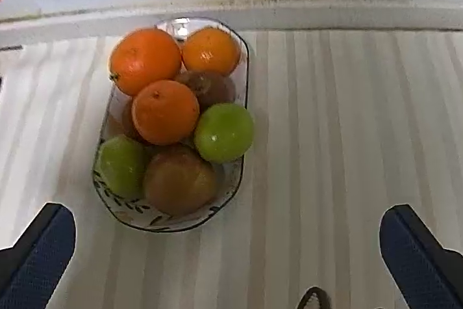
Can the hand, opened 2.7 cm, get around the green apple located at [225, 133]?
no
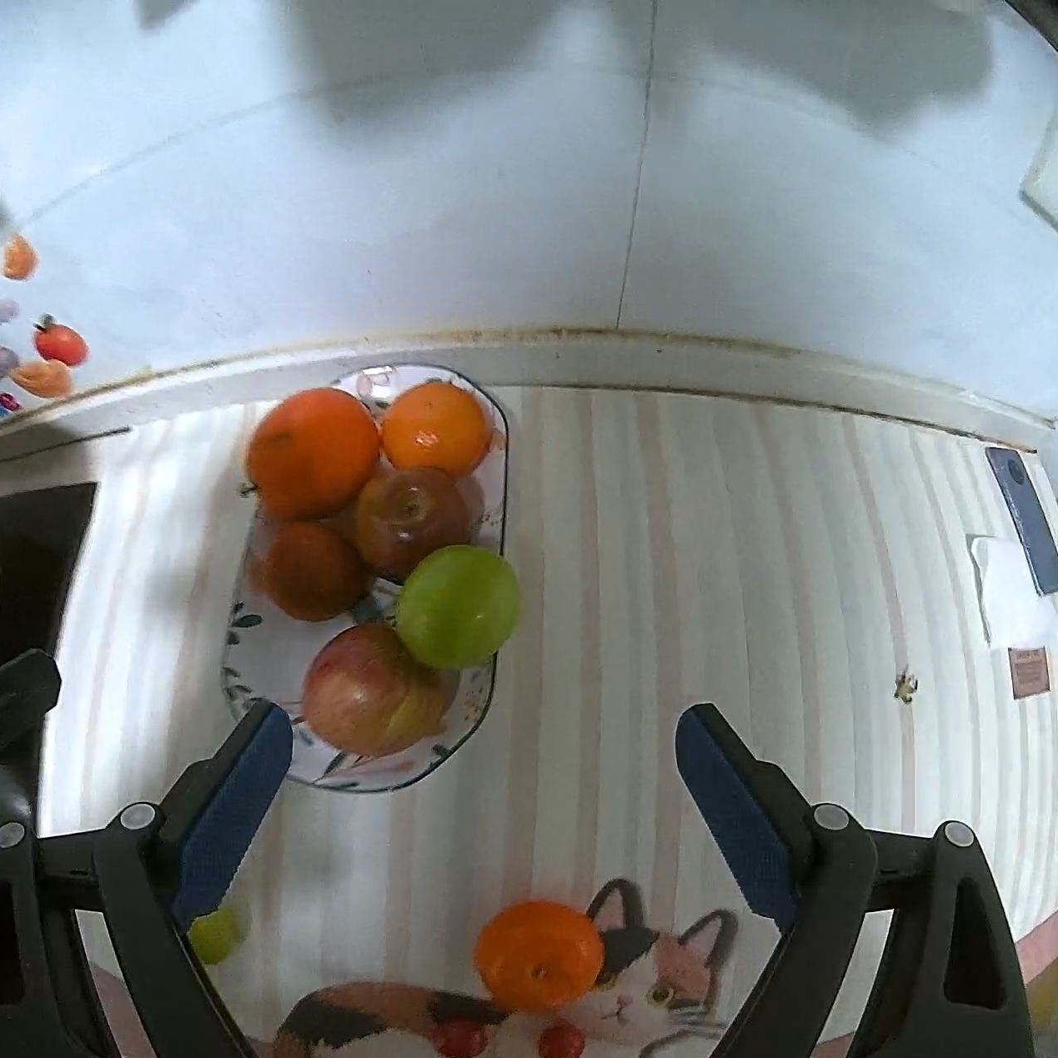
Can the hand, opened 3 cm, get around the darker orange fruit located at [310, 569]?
no
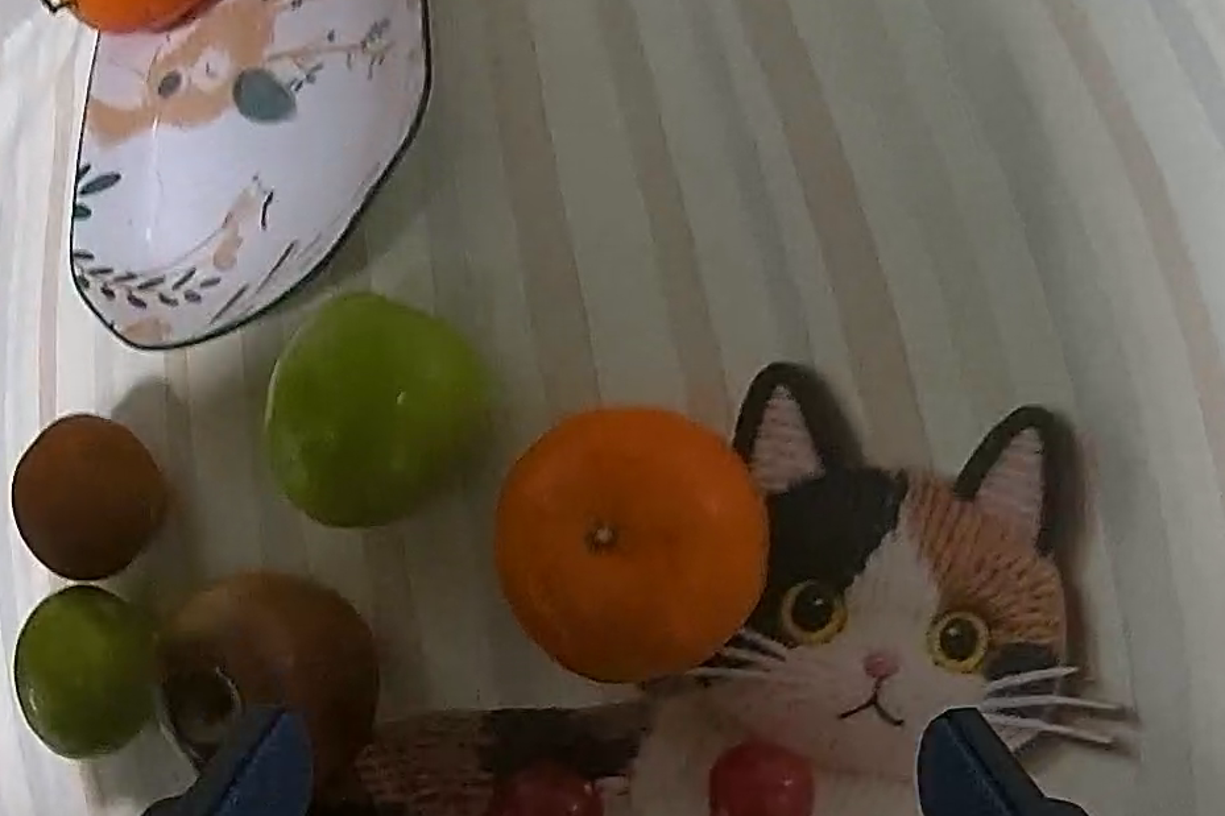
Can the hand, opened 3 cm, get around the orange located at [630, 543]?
no
